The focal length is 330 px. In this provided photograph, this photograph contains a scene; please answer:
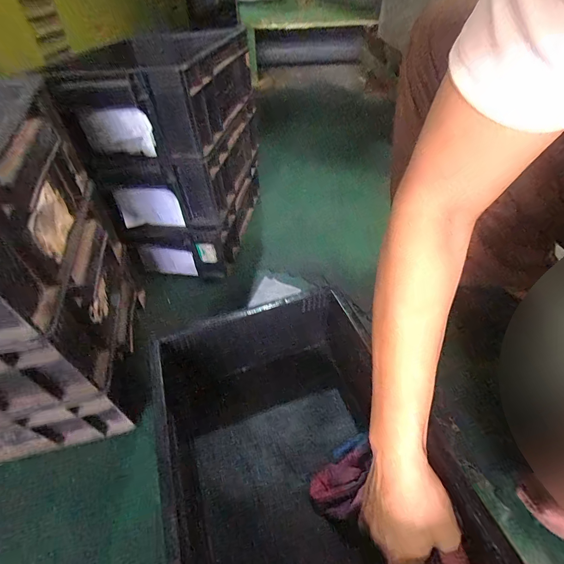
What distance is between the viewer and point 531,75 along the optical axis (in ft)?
0.53

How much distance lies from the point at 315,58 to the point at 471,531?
6.231ft

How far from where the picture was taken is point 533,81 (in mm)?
162

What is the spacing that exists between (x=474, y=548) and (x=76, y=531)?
0.38 m

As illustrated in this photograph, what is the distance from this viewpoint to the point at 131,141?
445 mm

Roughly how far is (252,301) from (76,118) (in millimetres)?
359

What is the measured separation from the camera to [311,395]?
442 millimetres

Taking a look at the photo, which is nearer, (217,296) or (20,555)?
(20,555)

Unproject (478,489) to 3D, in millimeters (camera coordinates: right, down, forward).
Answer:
(225, 237, 375)

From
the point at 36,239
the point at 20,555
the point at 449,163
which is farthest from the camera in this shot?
the point at 20,555

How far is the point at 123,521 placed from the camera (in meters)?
0.35

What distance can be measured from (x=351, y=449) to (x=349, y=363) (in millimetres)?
106

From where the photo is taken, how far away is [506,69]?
164mm

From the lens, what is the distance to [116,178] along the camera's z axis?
0.48 metres

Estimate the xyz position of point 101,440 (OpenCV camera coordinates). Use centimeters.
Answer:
(-22.5, 19.7, 40.8)

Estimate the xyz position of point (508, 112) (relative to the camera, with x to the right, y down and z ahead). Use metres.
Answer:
(0.121, -0.090, 0.174)

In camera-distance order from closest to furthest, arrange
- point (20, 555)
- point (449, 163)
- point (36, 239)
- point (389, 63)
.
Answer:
point (449, 163) → point (36, 239) → point (20, 555) → point (389, 63)

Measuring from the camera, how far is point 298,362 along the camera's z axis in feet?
1.49

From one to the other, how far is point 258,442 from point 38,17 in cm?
66.4

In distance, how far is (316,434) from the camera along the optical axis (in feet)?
1.34

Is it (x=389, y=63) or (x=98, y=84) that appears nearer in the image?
(x=98, y=84)

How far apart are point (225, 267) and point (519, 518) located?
53.1 centimetres

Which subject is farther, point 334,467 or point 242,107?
point 242,107
